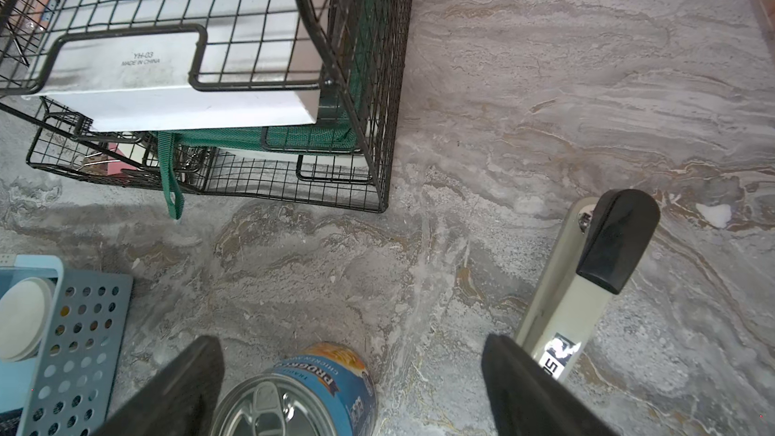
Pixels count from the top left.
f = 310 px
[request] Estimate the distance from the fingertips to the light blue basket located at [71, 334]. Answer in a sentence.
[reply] The straight-line distance between the gripper tips and the light blue basket located at [71, 334] is 33.5 cm.
